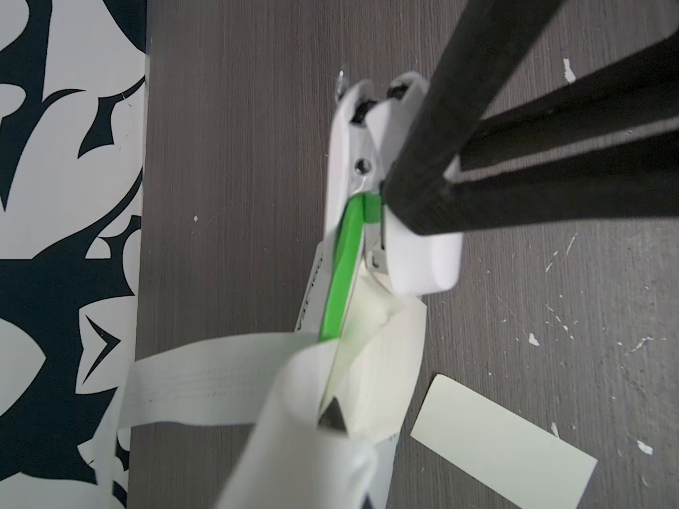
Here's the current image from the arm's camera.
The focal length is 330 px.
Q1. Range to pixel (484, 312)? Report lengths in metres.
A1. 0.347 metres

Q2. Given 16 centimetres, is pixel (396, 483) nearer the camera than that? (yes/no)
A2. No

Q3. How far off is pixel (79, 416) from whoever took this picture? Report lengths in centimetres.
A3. 42.1 centimetres

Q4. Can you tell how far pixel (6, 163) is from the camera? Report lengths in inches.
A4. 13.4 inches

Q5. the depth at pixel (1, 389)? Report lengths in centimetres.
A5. 34.4 centimetres

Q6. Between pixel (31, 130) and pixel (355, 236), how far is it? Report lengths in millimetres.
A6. 488 millimetres

